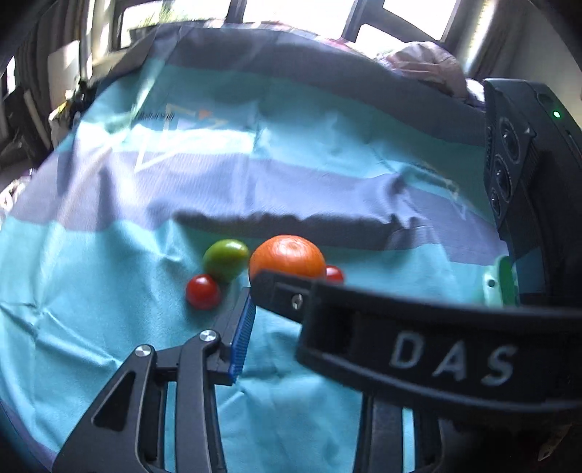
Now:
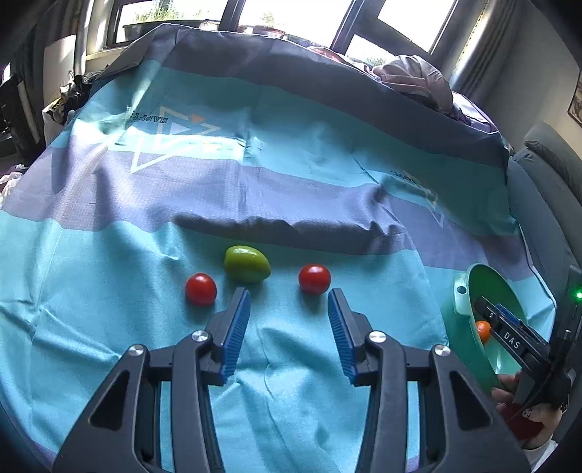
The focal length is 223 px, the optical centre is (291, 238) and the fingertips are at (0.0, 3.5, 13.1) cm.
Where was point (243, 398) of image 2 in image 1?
[246, 409]
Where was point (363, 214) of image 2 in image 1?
[382, 206]
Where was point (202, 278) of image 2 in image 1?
[203, 280]
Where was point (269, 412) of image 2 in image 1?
[273, 425]
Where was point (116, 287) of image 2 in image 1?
[115, 290]
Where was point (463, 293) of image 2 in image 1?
[493, 287]
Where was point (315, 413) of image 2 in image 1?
[324, 426]
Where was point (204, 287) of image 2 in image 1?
[205, 289]
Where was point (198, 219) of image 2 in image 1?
[201, 216]
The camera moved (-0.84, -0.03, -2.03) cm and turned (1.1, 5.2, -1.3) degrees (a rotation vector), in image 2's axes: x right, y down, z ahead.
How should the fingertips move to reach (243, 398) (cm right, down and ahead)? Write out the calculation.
Same point in image 1: (246, 409)
Lens distortion: large, but it mostly cancels out here
With the camera's turn undone = (246, 409) rotated by (-1.1, -5.2, 1.3) degrees = (219, 419)
Parallax in x = 219 - 243 = -24 px
Pixels from centre = 219 - 291 = -72 px
Depth = (focal length * move right - pixels from centre * move ahead) / parallax = (223 * (-0.84) - (-72) * (-2.03)) / (-24) = (-187.32 - 146.16) / (-24) = -333.48 / (-24) = 13.9 cm
Right of the camera ~ -3.8 cm
Down from the camera ~ 12.5 cm
Offset = (right, down, depth) - fingertips = (-3.8, 12.5, 13.9) - (0.0, 3.5, 13.1) = (-3.8, 9.0, 0.8) cm
Between the fingers? no
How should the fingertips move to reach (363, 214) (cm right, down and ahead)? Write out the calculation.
Same point in image 1: (382, 206)
Lens distortion: small
With the camera's turn undone = (382, 206) rotated by (-1.1, -5.2, 1.3) degrees = (360, 213)
Parallax in x = 360 - 363 = -3 px, too small to triangulate
Depth by eye ~ 28.6 cm
Right of the camera ~ 9.6 cm
Down from the camera ~ -3.2 cm
Offset = (right, down, depth) - fingertips = (9.6, -3.2, 28.6) - (0.0, 3.5, 13.1) = (9.6, -6.7, 15.5) cm
Between the fingers? no
